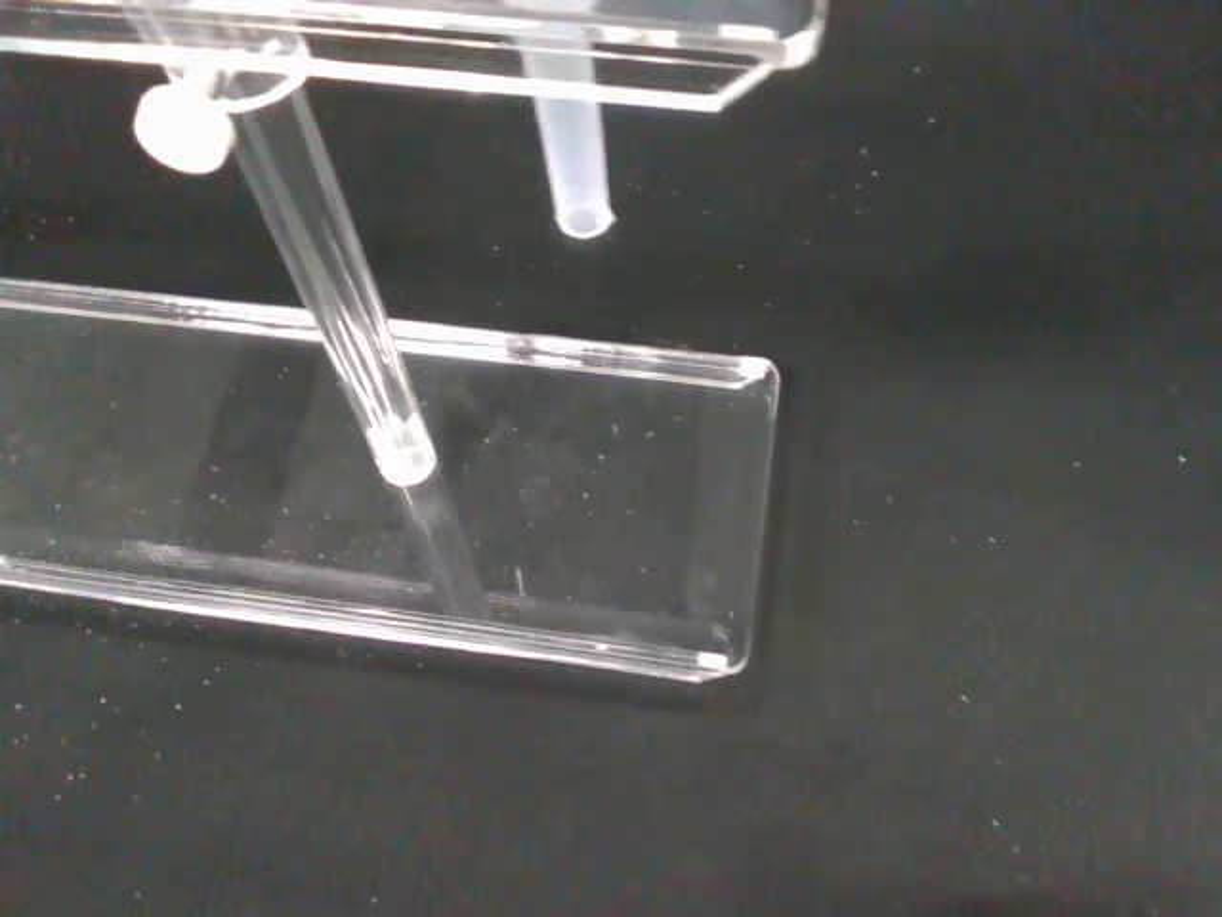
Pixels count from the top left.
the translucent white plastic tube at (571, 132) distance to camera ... 19.6 cm
